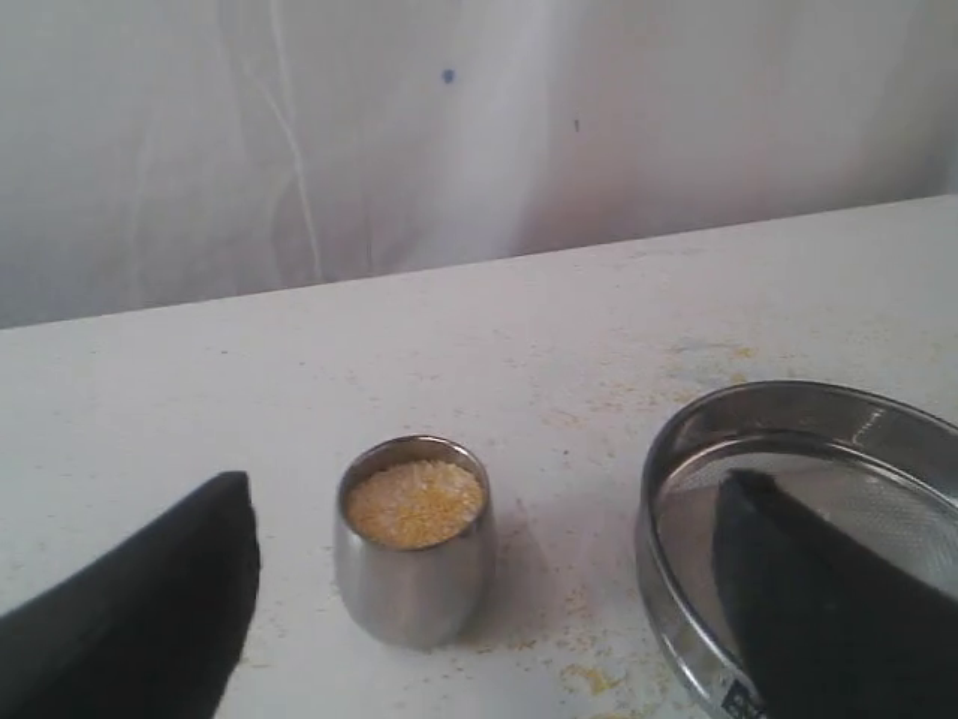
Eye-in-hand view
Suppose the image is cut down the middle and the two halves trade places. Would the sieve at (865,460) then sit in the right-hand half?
No

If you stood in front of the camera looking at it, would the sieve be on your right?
No

